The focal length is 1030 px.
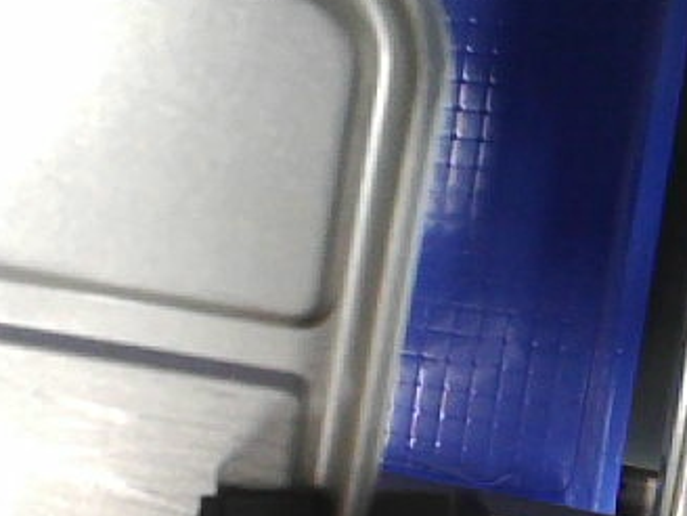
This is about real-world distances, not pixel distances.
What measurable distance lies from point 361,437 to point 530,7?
0.657 m

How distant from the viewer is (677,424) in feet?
0.854

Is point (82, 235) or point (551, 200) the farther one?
point (551, 200)

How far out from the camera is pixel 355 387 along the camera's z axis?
0.389 ft

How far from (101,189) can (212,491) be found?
0.039 meters

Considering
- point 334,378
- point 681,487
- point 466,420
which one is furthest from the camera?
point 466,420

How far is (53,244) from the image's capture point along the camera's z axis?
12.2 cm

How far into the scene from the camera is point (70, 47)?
120mm

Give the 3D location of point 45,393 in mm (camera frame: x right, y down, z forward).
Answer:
(-37, 17, 126)

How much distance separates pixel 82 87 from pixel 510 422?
0.629 metres

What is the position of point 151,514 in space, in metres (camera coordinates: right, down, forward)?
(-0.024, 0.032, 0.127)

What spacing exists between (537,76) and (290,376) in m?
0.648

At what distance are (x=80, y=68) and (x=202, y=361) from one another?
0.037 metres

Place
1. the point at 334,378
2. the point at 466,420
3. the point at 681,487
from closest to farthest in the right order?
the point at 334,378, the point at 681,487, the point at 466,420

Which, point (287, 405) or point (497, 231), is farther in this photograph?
point (497, 231)

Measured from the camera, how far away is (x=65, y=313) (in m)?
0.124

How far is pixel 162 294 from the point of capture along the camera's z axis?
4.77 inches

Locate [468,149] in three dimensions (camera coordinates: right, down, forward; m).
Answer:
(0.089, -0.077, 0.734)

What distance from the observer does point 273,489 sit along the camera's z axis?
0.114m

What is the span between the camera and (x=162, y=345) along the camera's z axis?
12.2 cm

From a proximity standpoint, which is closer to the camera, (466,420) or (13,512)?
(13,512)

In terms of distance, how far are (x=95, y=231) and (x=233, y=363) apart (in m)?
0.023

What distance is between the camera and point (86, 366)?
12.5cm
